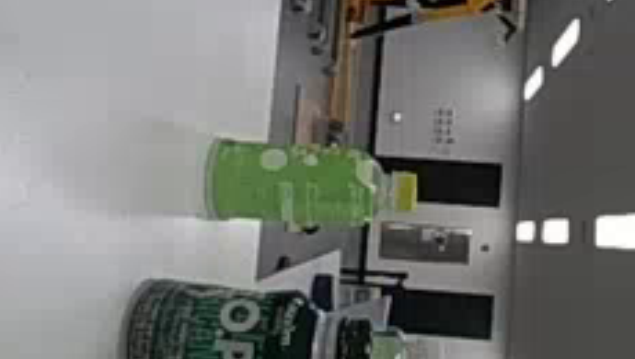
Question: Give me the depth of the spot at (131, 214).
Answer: Roughly 339mm from the viewpoint.

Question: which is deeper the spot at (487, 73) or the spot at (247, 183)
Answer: The spot at (487, 73) is deeper.

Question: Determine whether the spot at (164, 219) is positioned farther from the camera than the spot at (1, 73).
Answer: Yes

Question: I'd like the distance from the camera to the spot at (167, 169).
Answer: Roughly 382mm.

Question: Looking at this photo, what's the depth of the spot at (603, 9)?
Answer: Looks like 6164mm.

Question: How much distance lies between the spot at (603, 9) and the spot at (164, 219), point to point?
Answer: ~6863mm

